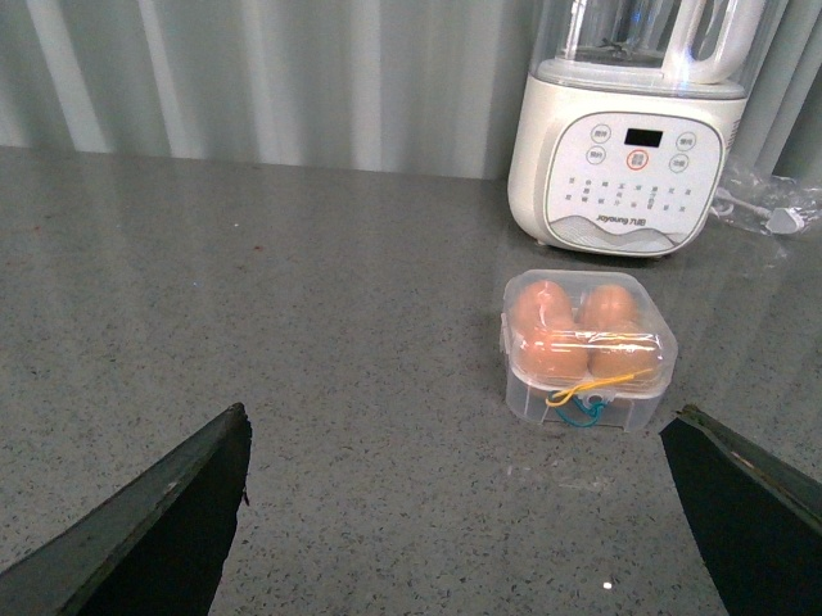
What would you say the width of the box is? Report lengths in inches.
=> 4 in.
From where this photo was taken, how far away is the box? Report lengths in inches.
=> 12 in.
